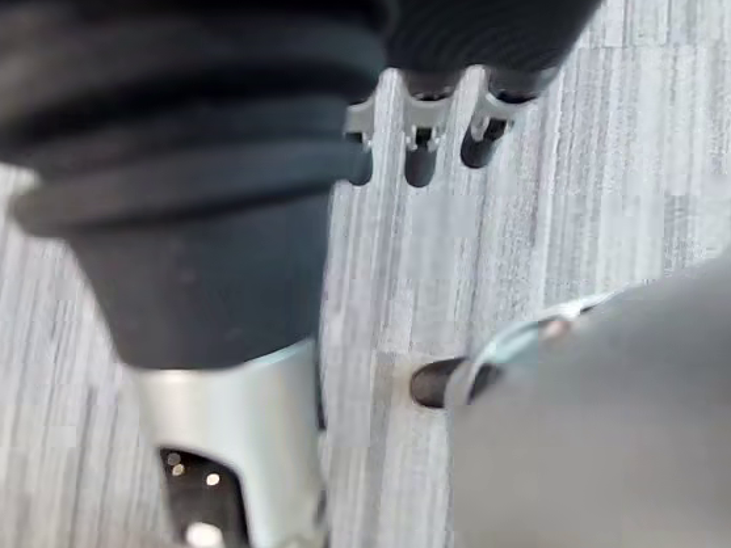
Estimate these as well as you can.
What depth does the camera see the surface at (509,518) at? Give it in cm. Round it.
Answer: Somewhere near 14 centimetres.
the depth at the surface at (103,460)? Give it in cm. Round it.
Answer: The camera is 74 centimetres from the surface at (103,460).
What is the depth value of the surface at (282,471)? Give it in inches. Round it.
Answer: Approximately 2 inches.
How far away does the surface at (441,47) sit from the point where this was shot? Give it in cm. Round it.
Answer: Approximately 8 centimetres.
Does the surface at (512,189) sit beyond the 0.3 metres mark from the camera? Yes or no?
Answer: yes
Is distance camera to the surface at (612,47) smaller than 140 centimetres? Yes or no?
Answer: yes
